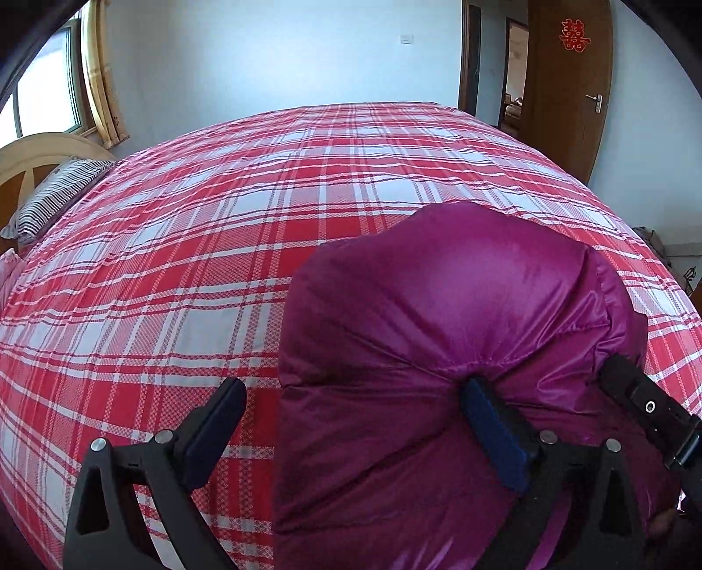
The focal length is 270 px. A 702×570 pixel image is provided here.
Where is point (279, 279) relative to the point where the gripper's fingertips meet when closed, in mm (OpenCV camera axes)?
(-52, -50, 55)

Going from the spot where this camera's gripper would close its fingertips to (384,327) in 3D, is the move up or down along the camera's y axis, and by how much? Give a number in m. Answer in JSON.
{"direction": "up", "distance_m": 0.024}

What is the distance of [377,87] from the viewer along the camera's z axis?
1.511 metres

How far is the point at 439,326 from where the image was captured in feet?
0.354

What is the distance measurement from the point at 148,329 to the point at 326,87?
2020 millimetres

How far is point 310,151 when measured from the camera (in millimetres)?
371

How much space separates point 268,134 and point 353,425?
24.32 inches

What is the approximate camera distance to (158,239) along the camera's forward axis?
244 mm

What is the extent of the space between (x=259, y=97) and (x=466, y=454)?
2.144 meters

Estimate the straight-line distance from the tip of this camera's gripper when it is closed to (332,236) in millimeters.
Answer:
123

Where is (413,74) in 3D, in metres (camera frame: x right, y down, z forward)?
(0.443, -1.675, 1.436)

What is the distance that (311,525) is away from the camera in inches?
2.97

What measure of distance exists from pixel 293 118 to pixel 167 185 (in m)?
0.442

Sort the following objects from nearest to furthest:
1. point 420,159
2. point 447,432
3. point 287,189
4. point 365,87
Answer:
point 447,432
point 287,189
point 420,159
point 365,87

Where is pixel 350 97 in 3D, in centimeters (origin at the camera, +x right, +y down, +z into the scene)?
(-2.3, -147.7, 154.6)

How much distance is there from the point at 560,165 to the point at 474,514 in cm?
249.7

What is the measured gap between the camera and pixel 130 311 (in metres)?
0.174

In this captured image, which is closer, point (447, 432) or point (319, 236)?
point (447, 432)

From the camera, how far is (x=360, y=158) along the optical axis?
0.334 meters

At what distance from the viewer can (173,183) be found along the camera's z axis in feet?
1.191

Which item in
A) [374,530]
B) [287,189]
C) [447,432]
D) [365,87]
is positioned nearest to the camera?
[374,530]

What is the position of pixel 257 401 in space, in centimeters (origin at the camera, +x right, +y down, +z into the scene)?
(-5.0, 5.3, 12.8)

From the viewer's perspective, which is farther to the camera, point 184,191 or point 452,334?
point 184,191

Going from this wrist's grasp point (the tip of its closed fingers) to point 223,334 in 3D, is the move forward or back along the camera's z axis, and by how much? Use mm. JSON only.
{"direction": "forward", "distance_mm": 27}

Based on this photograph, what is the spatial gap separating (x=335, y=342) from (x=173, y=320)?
13.5 cm

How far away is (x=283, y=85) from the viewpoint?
4.599ft

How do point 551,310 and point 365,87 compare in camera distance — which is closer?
point 551,310
